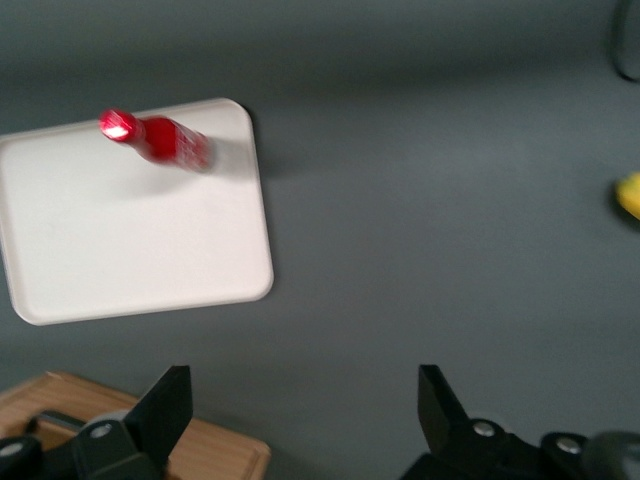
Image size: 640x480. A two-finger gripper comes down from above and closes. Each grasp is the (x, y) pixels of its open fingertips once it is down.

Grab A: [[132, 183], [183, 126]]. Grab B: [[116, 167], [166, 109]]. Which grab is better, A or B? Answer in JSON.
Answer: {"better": "B", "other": "misses"}

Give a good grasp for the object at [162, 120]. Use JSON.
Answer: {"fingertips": [[131, 159], [149, 110]]}

